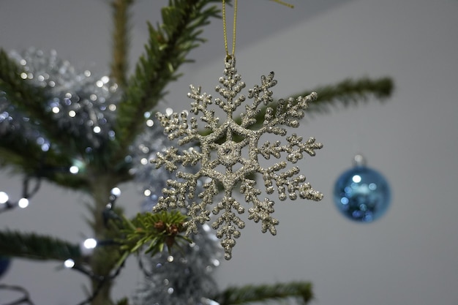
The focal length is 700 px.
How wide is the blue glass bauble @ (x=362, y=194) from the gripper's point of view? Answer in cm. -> 5.2
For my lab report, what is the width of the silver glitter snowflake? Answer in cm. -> 10.1
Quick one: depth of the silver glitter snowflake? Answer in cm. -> 39.5
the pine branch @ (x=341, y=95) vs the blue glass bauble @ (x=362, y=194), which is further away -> blue glass bauble
